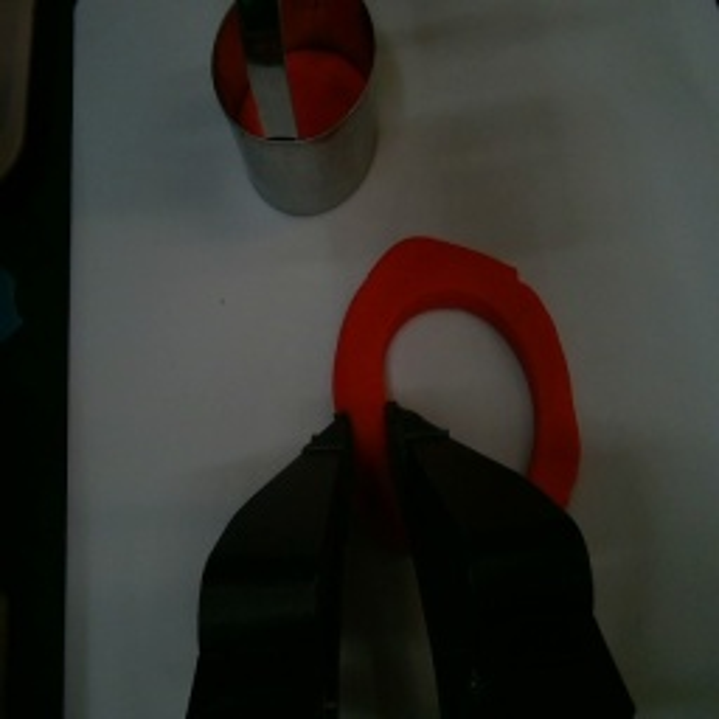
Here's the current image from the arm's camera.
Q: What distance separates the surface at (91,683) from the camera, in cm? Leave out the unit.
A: 15
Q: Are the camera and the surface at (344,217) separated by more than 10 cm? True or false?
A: True
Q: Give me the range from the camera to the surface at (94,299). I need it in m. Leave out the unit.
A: 0.17
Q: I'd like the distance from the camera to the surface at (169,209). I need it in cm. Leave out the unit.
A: 18
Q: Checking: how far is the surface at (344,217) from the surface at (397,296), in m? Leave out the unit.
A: 0.04
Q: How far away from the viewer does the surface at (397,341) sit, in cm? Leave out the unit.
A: 16
